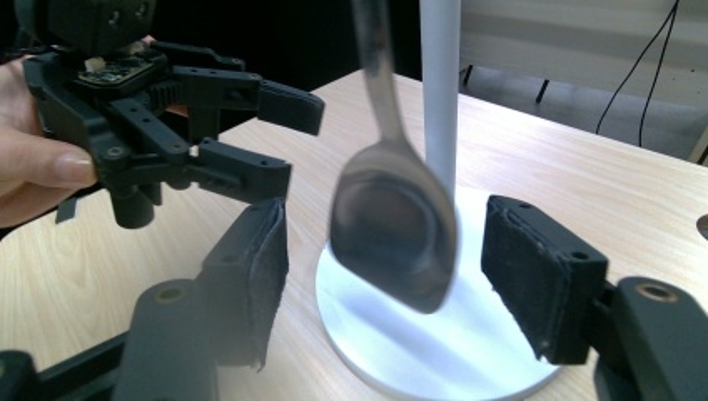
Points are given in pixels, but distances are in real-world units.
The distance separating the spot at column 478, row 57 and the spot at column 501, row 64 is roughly 0.1 metres.
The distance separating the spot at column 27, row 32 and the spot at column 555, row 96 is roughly 2.0 metres.
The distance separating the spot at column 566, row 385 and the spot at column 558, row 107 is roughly 1.7 metres.
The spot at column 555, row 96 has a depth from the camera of 1.7 metres.
